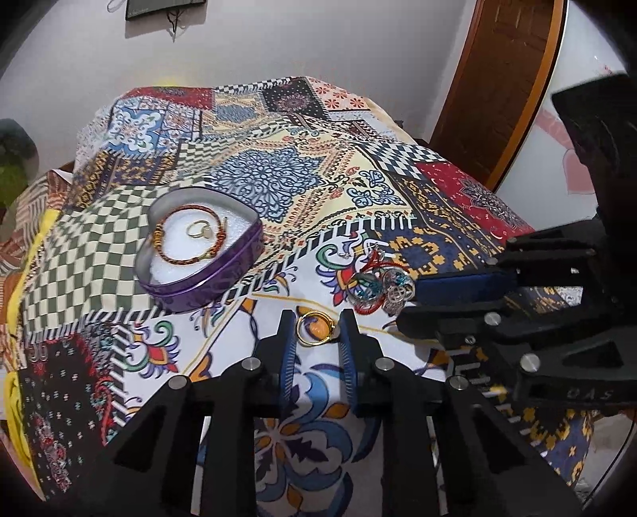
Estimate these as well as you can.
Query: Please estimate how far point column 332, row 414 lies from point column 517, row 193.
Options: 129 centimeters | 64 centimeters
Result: 129 centimeters
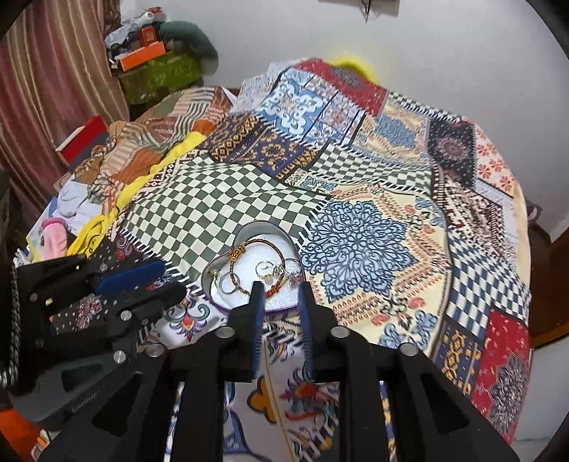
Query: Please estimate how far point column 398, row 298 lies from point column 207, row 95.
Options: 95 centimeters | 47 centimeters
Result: 95 centimeters
